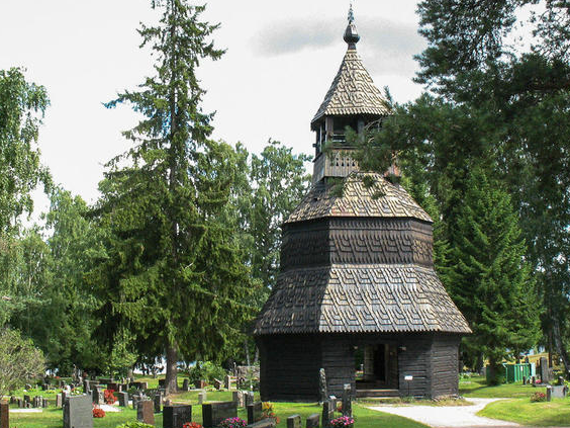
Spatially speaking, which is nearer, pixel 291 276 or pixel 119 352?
pixel 291 276

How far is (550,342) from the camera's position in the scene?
60.6m

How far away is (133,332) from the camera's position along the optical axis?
3593cm

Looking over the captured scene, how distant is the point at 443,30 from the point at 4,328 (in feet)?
115

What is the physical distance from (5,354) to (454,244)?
3042 centimetres

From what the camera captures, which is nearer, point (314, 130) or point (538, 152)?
point (538, 152)

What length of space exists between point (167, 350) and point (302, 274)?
355 inches

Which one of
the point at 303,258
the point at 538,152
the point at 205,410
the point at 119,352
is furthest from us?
the point at 119,352

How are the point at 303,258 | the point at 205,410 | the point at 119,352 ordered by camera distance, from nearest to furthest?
the point at 205,410
the point at 303,258
the point at 119,352

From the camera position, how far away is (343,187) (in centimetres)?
1330

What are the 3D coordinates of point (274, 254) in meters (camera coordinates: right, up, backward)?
(-0.90, -3.35, -58.42)

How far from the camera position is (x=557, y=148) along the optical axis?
11973 millimetres

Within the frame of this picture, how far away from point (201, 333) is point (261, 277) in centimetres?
2179

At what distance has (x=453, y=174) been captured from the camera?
1299 cm

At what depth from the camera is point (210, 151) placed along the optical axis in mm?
38680

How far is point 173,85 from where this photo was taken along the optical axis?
37748 millimetres

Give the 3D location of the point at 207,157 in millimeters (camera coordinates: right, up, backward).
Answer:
(-4243, 3094, -38602)

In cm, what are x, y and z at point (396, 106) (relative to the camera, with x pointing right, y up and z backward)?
(197, 189, -1263)

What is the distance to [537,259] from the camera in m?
55.4

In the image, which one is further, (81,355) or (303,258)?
(81,355)

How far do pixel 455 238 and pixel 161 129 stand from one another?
2218 cm

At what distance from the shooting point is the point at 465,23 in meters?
14.0

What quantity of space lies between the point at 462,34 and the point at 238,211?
4513cm
